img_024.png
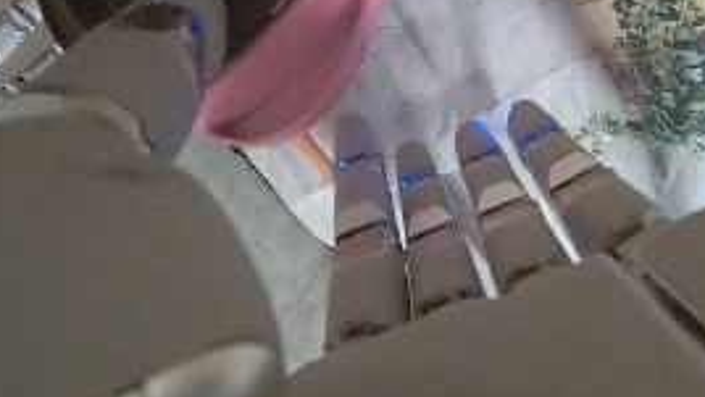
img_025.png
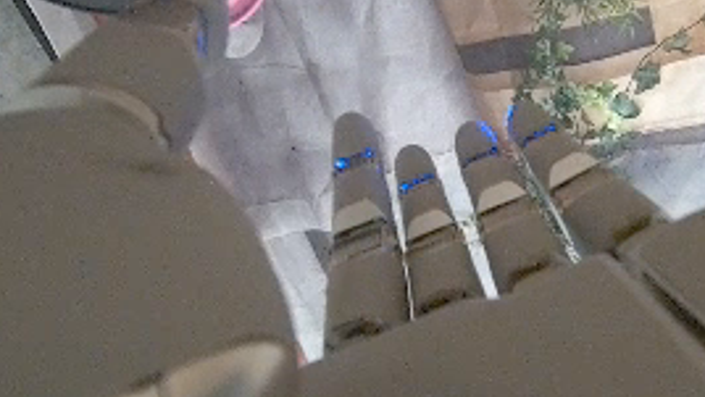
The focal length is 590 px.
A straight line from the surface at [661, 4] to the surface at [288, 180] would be forty-seven centimetres long.
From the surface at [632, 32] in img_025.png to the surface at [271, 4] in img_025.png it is thirty-six centimetres.
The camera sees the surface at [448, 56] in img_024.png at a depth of sixty-seven centimetres.
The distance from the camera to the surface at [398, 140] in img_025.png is sixty-four centimetres.
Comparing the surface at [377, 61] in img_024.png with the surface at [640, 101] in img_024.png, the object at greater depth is the surface at [377, 61] in img_024.png.
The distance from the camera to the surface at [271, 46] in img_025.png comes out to sixty-five centimetres.
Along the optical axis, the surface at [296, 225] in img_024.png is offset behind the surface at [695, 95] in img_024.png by forty-nine centimetres.
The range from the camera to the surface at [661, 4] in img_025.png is forty-one centimetres.
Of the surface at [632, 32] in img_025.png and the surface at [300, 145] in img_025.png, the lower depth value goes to the surface at [632, 32] in img_025.png.
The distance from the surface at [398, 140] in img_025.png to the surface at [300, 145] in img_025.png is twelve centimetres.
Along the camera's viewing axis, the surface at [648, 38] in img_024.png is fifty-two centimetres out.
